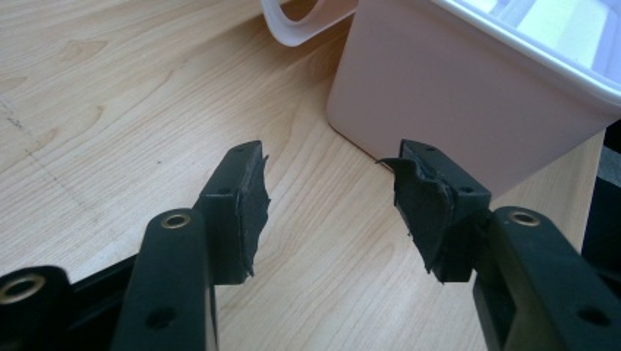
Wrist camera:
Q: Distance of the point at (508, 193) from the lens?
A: 27.2 centimetres.
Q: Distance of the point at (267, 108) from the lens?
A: 26.6 centimetres.
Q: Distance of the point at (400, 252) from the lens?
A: 22.0 centimetres.
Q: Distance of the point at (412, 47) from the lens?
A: 18.1 centimetres.
